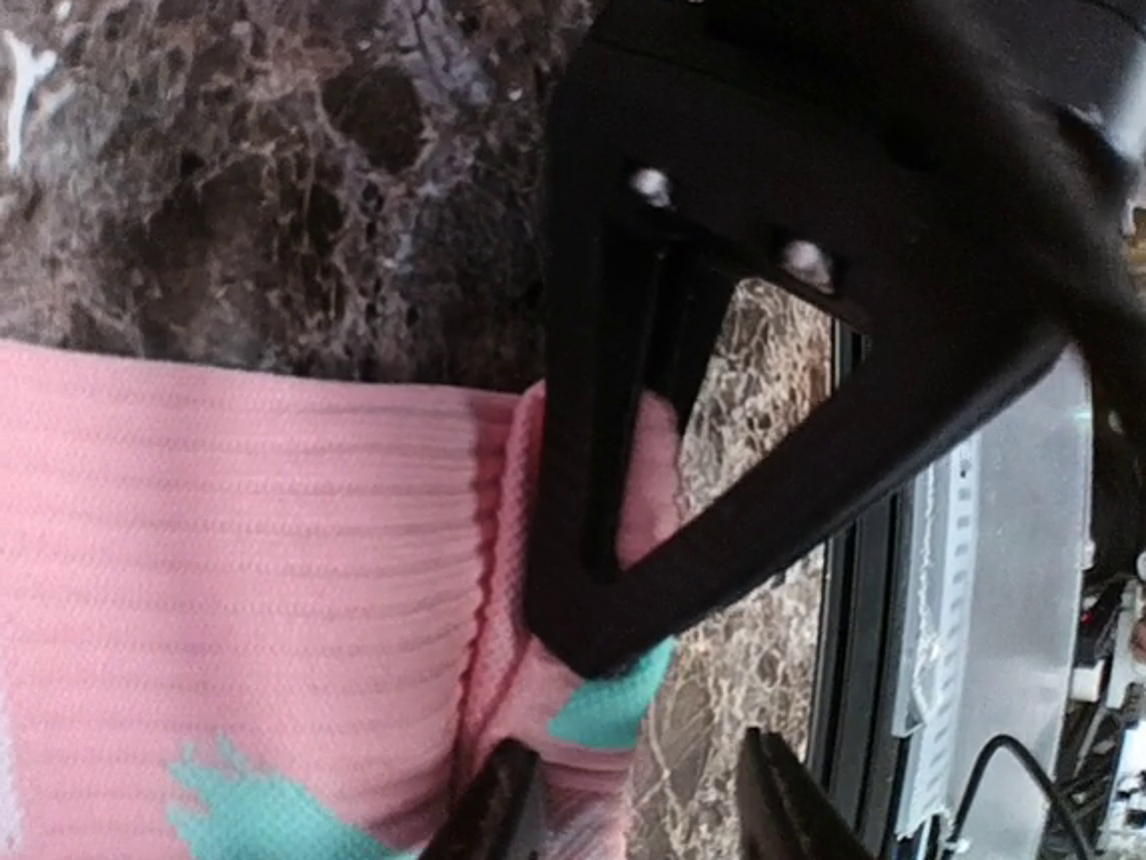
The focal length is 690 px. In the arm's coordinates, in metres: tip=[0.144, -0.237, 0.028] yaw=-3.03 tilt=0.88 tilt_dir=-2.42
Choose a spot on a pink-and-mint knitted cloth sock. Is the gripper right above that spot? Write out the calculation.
Pink-and-mint knitted cloth sock: at (269, 654)
Where the gripper would land: (623, 759)
Error right in the image ≈ -0.048 m
Error up in the image ≈ 0.024 m
Image right, in the arm's axes = (cos(yaw), sin(yaw)) = (cos(-3.03), sin(-3.03)) = (-0.994, -0.111)
Image up, in the arm's axes = (-sin(yaw), cos(yaw)) = (0.111, -0.994)
Move = error right × image right + error up × image up = -0.048 × (-0.994, -0.111) + 0.024 × (0.111, -0.994) = (0.050, -0.019) m
Target = tip + move = (0.144, -0.237) + (0.050, -0.019) = (0.194, -0.256) m
Distance to move = √(0.050² + (-0.019)²) = 0.053 m
Lined up (within 0.02 m)? 0.053 ≥ 0.02, so no
